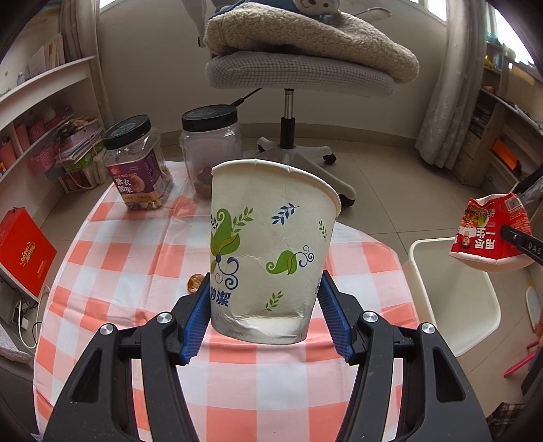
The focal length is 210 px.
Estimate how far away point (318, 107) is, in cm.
105.0
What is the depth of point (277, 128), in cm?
114.4
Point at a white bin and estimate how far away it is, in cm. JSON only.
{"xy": [442, 276], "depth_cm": 36.7}
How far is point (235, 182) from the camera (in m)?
0.088
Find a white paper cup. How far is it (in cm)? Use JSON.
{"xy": [274, 214], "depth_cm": 8.8}
